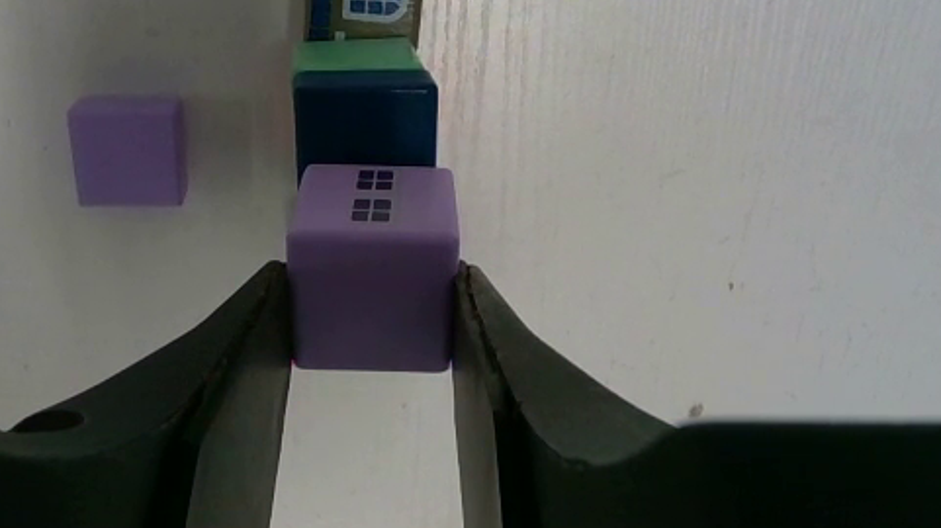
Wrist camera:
Q1. i want the green cube at (353, 59) where the dark blue cube at (362, 124) is. how far left/right, up/down and forward/back in camera terms?
A1. Right by 3 millimeters; down by 16 millimeters; back by 16 millimeters.

Q2. Image-space vertical direction of the green cube at (353, 59) relative to the loose purple cube at (128, 149): up or down?
A. up B. down
A2. A. up

Q3. gripper close to the loose purple cube at (128, 149): should it move right or left to back off?
A. right B. left
A3. A. right

